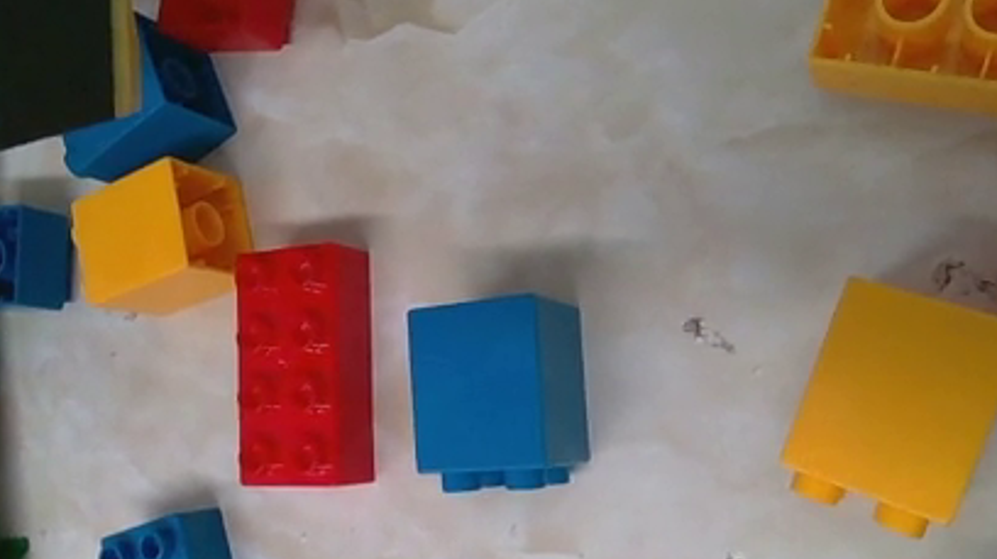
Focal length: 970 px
Nudge the blue brick at (499,389) a little rightward in the picture: are the red brick at (306,362) and the blue brick at (499,389) then further apart or closer together?
Answer:
further apart
Taking x as the pixel column, increasing rightward, which object would argmax over x return: the blue brick at (499,389) or the red brick at (306,362)?
Answer:
the blue brick
